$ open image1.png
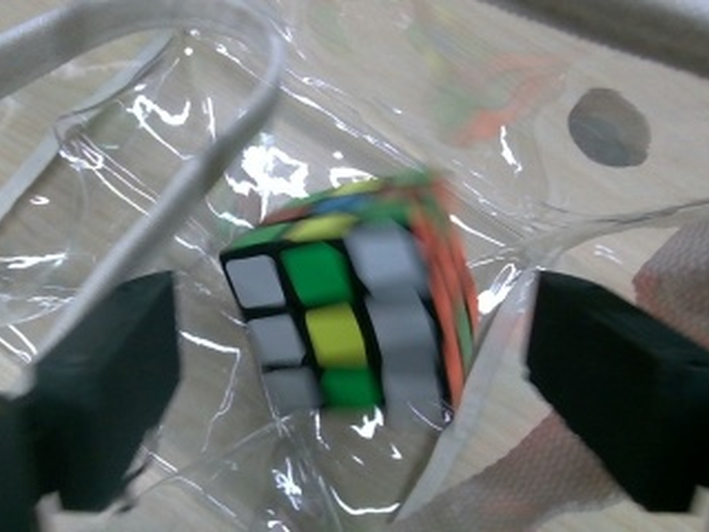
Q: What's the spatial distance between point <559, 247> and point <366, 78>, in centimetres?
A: 14.3
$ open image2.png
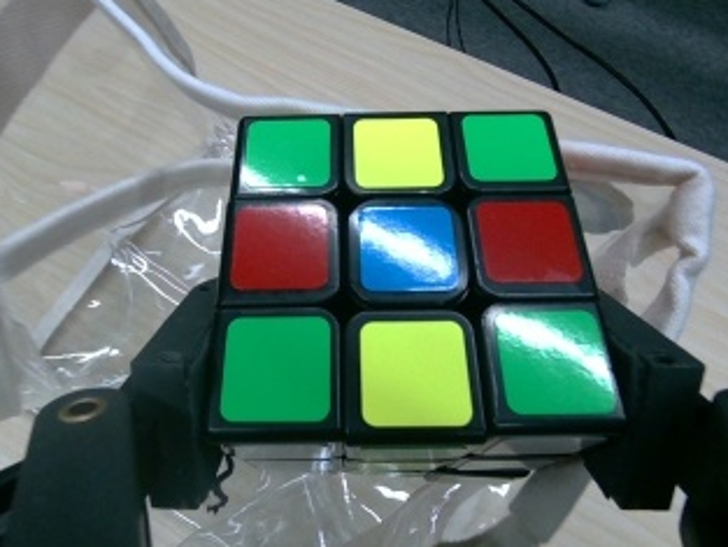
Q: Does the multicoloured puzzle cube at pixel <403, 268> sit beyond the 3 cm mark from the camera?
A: Yes.
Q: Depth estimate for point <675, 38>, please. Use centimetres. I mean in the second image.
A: 135.5
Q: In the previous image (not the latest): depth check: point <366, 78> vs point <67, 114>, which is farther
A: point <366, 78>
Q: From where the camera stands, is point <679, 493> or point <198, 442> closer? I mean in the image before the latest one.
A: point <679, 493>
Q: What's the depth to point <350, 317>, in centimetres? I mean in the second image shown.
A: 6.5
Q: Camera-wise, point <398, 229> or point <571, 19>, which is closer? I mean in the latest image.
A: point <398, 229>
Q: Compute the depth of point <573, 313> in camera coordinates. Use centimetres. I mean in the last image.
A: 6.4
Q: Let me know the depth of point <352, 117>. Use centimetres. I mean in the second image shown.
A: 7.7
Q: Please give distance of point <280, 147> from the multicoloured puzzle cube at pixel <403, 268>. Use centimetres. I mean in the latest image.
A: 2.7
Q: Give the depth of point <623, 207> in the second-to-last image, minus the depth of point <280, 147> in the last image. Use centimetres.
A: 20.8
